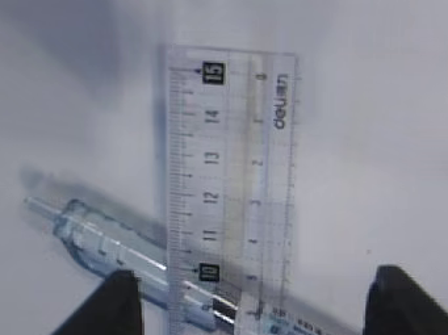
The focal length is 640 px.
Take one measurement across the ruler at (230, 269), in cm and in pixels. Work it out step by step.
True size ≈ 3.0 cm
Opposite edges: (168, 269), (288, 269)
Apparent size = 288 - 168 = 120 px
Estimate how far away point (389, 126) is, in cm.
15.7
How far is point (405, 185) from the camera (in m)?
0.16
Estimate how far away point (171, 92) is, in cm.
14.7
